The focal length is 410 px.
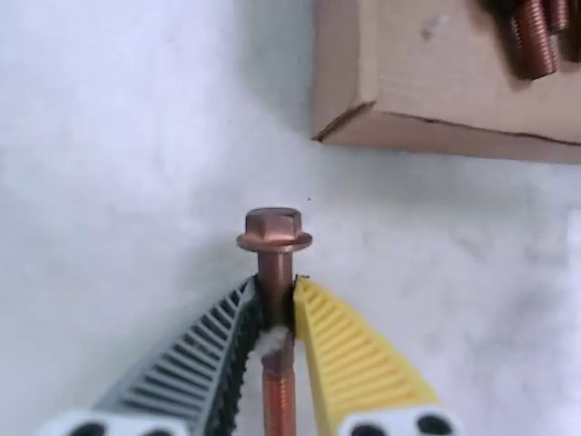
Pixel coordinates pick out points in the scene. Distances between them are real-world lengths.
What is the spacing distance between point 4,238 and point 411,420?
0.395 feet

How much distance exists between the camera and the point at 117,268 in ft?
0.422

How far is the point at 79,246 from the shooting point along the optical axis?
0.415 feet

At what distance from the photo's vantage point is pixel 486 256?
161mm

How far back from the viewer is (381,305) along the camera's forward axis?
14.9 centimetres

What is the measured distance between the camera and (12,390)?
0.120 metres

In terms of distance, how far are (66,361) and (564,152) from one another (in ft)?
0.622

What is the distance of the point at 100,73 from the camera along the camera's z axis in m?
0.130

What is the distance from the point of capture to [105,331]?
0.127 m

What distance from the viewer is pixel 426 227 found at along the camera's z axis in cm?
15.5

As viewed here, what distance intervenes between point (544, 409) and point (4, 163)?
213 mm

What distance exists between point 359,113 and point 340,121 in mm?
11

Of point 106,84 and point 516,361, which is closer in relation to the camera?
point 106,84

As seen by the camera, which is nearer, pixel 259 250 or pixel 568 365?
pixel 259 250

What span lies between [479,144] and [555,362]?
0.313 feet

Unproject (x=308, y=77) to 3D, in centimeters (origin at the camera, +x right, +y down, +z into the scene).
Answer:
(0.6, -5.0, 14.6)

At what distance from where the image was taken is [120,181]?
130mm

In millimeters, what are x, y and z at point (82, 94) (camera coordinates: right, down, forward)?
(-65, -39, 128)

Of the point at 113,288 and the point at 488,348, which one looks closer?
the point at 113,288

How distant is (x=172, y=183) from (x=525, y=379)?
0.154 meters

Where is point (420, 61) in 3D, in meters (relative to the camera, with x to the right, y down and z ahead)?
(0.048, -0.059, 0.154)
